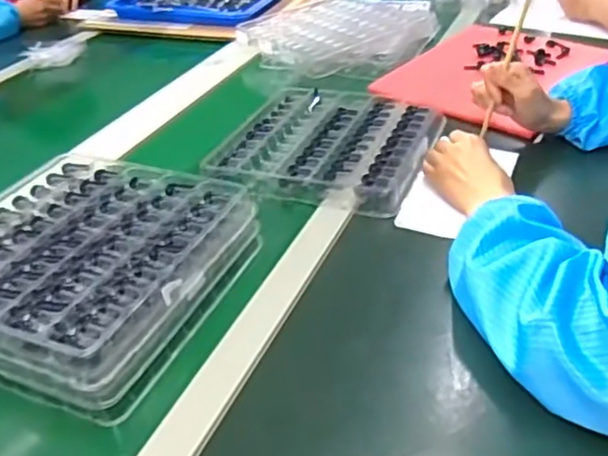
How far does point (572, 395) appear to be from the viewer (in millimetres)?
439

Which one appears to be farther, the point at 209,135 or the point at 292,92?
the point at 209,135

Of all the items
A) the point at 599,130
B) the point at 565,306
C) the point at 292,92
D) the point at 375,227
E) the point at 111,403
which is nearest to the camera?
the point at 565,306

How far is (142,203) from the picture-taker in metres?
0.64

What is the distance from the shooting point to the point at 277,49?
100.6cm

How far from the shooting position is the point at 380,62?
1020 millimetres

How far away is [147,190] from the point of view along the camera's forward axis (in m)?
0.66

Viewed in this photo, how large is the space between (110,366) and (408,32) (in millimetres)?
805

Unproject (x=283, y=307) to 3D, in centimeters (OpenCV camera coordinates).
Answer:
(-1.8, 7.3, 58.1)

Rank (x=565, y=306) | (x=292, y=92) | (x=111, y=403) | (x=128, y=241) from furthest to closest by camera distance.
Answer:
(x=292, y=92)
(x=128, y=241)
(x=111, y=403)
(x=565, y=306)

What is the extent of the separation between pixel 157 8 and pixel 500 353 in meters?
0.99

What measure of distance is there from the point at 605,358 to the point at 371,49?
72.4 centimetres

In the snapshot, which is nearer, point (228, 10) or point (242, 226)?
point (242, 226)

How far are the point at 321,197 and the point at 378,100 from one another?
0.741ft

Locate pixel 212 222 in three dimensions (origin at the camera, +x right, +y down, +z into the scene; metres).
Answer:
(-0.088, -0.006, 0.609)

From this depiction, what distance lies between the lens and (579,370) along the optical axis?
0.43 meters

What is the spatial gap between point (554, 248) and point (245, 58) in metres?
0.71

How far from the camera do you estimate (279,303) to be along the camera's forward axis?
23.01 inches

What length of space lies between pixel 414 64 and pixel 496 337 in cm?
61.6

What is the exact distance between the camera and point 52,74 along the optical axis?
112.9cm

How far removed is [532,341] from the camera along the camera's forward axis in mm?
454

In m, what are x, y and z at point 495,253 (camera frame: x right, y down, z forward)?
(0.164, 0.021, 0.524)

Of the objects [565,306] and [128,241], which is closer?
[565,306]
